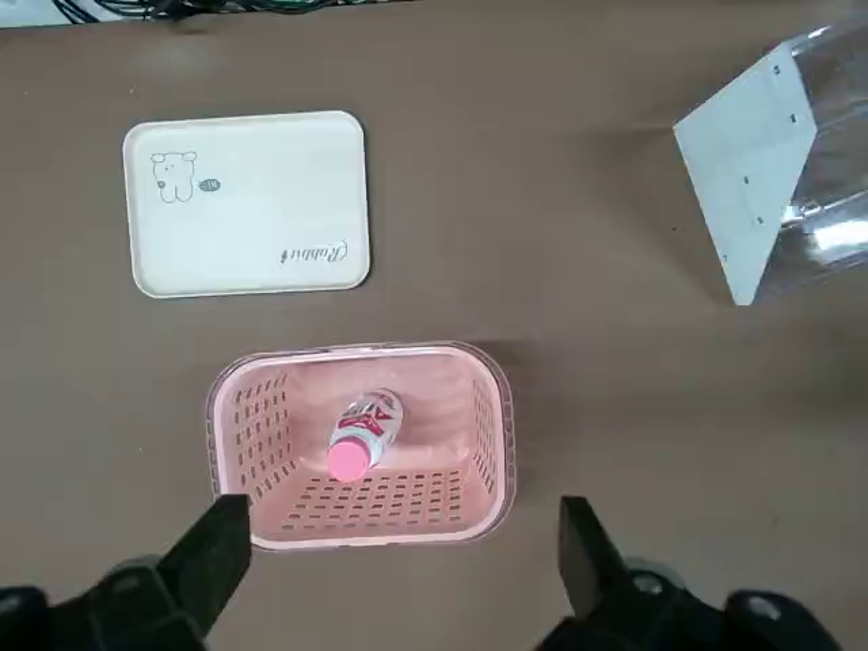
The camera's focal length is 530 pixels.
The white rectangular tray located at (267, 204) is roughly 308 mm across.
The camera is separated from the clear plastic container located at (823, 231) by 580 mm.
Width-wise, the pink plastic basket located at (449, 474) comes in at 199 mm.
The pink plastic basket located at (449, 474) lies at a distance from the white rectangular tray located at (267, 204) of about 410 mm.
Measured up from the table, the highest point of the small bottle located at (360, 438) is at 206 mm.
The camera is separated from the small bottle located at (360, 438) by 489 mm.
